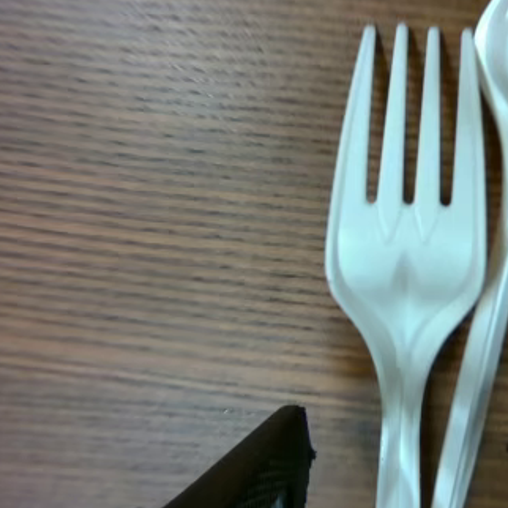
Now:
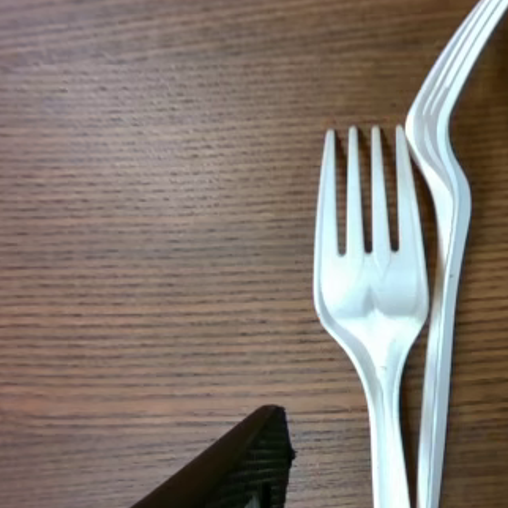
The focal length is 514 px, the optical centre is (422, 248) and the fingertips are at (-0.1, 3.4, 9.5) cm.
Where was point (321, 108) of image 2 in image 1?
out of view
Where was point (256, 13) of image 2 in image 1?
out of view
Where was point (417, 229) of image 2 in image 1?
[479, 178]
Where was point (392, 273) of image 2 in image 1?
[438, 235]
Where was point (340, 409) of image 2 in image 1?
[309, 392]
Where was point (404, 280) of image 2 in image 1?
[455, 245]
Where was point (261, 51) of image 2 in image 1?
out of view
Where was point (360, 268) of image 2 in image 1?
[394, 223]
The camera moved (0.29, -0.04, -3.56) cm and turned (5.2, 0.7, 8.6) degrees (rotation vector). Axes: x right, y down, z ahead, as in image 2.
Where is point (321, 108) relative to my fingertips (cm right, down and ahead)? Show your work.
Match in image 1: out of view, so can't triangulate
Estimated depth ≈ 13.2 cm
Right of the camera = (x - centre x) * depth / focal length = (321 - 422) * 13.2 / 514 = -2.6 cm
Down from the camera = (y - centre y) * depth / focal length = (108 - 248) * 13.2 / 514 = -3.6 cm
From the fingertips = (right, down, depth) - fingertips = (-2.6, -3.6, 13.2) - (-0.1, 3.4, 9.5) = (-2.5, -7.0, 3.7) cm
Would closing now pinch that exact spot? no
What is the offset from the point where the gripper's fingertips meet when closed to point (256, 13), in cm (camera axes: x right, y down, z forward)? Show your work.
Match in image 1: out of view, so can't triangulate
Estimated depth ≈ 12.9 cm
Right of the camera = (x - centre x) * depth / focal length = (256 - 422) * 12.9 / 514 = -4.2 cm
Down from the camera = (y - centre y) * depth / focal length = (13 - 248) * 12.9 / 514 = -5.9 cm
From the fingertips = (right, down, depth) - fingertips = (-4.2, -5.9, 12.9) - (-0.1, 3.4, 9.5) = (-4.1, -9.3, 3.4) cm
Would closing now pinch that exact spot? no
